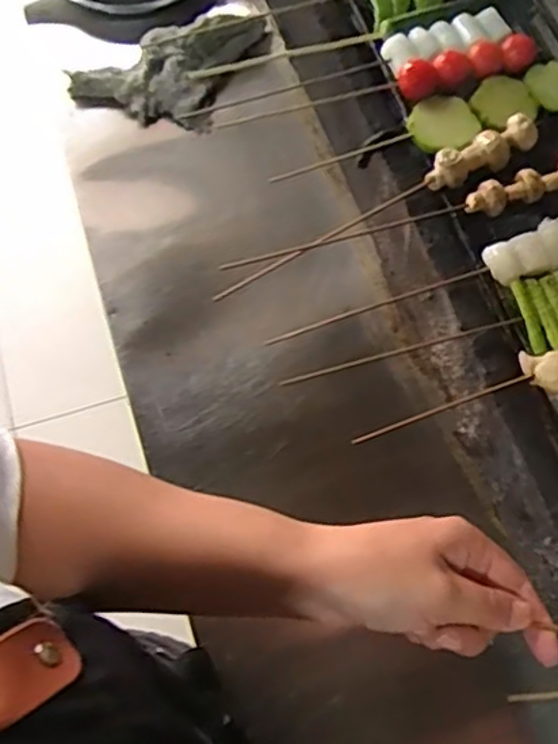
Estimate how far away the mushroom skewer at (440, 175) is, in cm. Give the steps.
Edges: (216, 295), (537, 138)
True span: about 23.8 cm
Apparent span = sqrt((537 - 216)^2 + (295 - 138)^2) = 357 px
Focal length: about 750 px
Depth = focal length * true span / apparent span = 750 * 23.8 / 357 = 50.0 cm
